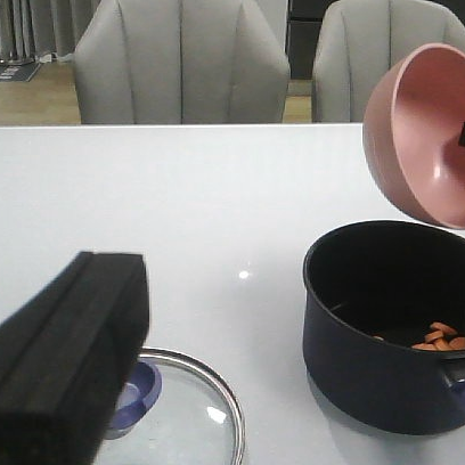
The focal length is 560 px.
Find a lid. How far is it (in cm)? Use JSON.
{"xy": [193, 424], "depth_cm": 40.3}
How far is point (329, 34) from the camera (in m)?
1.341
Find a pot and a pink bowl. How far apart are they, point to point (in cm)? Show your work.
Pot: pixel (380, 279), depth ≈ 53.0 cm
Pink bowl: pixel (443, 182), depth ≈ 44.9 cm
Gap in the image plane ≈ 10.3 cm
Depth gap = 53.0 - 44.9 = 8.1 cm
Distance = √(gap in the image plane² + depth gap²) = √(10.3² + 8.1²) = 13.1 cm
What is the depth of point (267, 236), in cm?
64.0
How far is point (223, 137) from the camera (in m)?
0.906
